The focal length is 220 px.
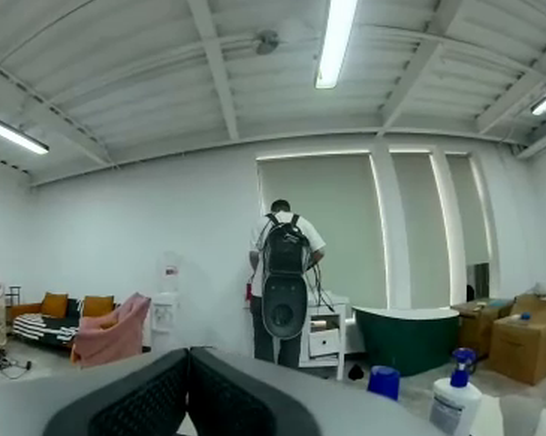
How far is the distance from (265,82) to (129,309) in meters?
2.59

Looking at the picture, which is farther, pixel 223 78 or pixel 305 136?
pixel 305 136

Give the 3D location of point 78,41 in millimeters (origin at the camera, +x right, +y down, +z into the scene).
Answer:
(-1273, -1405, 1044)

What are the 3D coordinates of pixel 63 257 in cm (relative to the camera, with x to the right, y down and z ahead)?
(-299.2, 54.3, 232.0)

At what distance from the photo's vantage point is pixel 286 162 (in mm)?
2952

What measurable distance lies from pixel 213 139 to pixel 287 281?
1.93 metres

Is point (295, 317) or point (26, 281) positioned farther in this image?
point (26, 281)

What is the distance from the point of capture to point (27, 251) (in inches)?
88.57

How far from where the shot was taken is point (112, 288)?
7.596 ft

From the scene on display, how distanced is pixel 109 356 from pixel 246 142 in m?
2.81

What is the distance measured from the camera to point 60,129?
1649 millimetres

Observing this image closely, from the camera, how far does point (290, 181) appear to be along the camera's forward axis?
2897mm

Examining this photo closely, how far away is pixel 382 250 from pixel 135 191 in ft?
10.60

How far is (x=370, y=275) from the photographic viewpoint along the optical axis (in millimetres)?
2733

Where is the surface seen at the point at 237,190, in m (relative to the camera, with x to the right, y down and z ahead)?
(-0.423, -0.341, 2.757)

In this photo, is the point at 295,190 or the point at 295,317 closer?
the point at 295,317

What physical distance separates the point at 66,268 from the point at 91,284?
22.20 inches

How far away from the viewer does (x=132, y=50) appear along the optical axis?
4.374 feet

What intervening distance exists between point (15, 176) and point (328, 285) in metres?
4.94

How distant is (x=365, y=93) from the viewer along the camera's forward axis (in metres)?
2.41

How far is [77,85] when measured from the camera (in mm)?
1401
